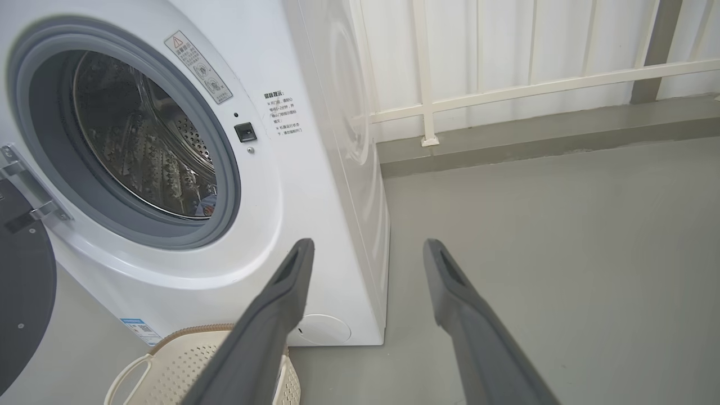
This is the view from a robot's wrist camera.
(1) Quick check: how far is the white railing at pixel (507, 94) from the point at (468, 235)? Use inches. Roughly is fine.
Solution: 23in
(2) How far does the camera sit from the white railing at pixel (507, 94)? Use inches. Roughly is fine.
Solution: 38in
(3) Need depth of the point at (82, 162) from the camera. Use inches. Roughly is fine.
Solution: 17in
